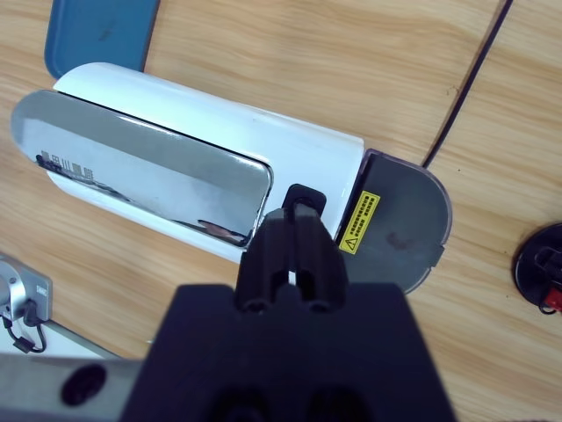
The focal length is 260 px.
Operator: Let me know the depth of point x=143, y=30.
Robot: about 347 mm
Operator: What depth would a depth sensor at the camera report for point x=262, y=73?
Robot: about 332 mm
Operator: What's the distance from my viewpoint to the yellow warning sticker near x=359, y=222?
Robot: about 182 mm
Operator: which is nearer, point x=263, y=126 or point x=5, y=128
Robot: point x=263, y=126
